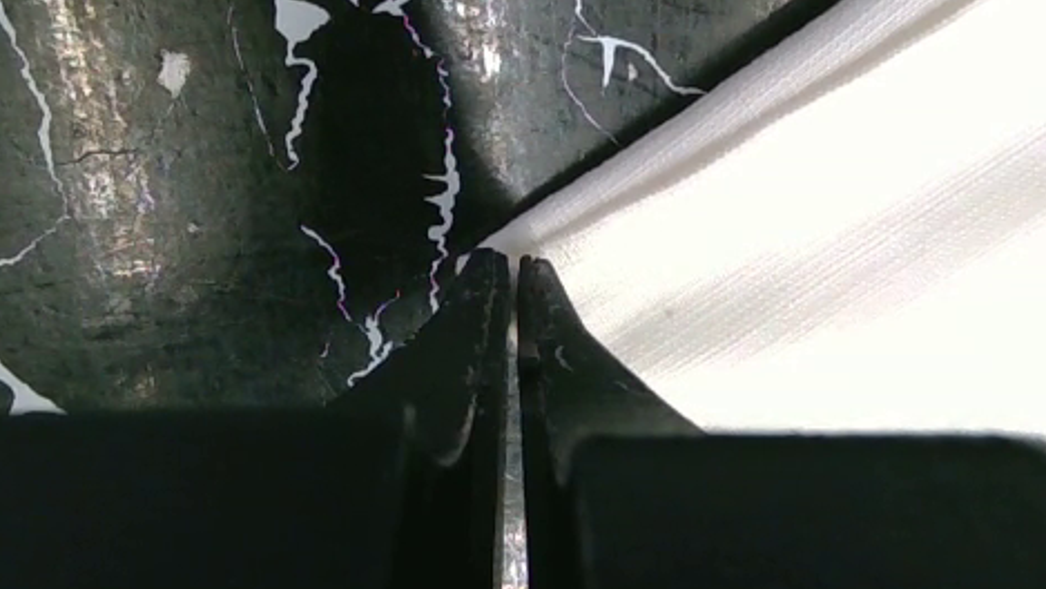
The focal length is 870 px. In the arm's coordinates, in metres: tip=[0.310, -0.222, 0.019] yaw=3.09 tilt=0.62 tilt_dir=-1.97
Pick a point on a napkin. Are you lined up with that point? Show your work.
Napkin: pixel (975, 137)
Where the gripper would land if lowered vertically: (509, 259)
Gap right in the picture ~ 0.087 m
Gap up in the picture ~ 0.022 m
Picture right, in the arm's axes = (cos(yaw), sin(yaw)) = (cos(3.09), sin(3.09)) = (-0.999, 0.052)
Picture up, in the arm's axes = (-sin(yaw), cos(yaw)) = (-0.052, -0.999)
Move = gap right * picture right + gap up * picture up = 0.087 * (-0.999, 0.052) + 0.022 * (-0.052, -0.999) = (-0.088, -0.017) m
New position = tip + move = (0.310, -0.222) + (-0.088, -0.017) = (0.222, -0.239) m
Distance to move = sqrt((-0.088)**2 + (-0.017)**2) = 0.090 m
Lined up (within 0.02 m)? 0.090 >= 0.02, so no
